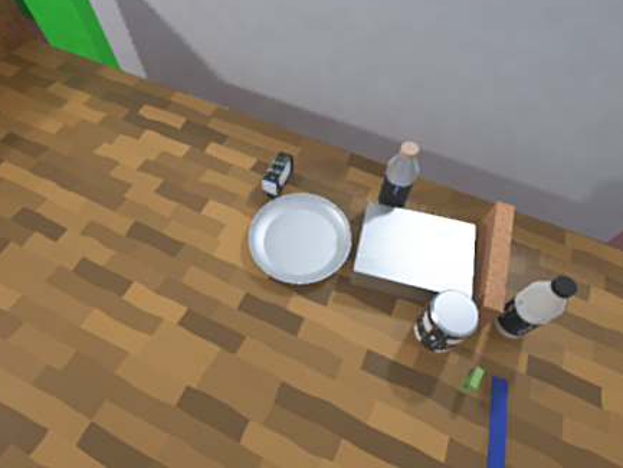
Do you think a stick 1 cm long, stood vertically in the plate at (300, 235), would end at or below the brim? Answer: Yes.
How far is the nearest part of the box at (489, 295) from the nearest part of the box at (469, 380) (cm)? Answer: 9 cm.
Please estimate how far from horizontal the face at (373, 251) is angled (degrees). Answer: 0 degrees.
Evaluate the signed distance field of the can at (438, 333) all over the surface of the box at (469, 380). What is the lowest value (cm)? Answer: 4 cm.
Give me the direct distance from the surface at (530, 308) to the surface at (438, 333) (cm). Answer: 14 cm.
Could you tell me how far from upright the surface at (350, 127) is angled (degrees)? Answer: 0 degrees.
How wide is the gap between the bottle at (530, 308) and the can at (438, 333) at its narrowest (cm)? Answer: 7 cm.
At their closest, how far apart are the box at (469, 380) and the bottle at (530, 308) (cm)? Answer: 10 cm.
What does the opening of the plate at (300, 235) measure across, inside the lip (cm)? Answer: 20 cm.
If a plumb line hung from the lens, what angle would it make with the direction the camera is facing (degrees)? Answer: 29 degrees.
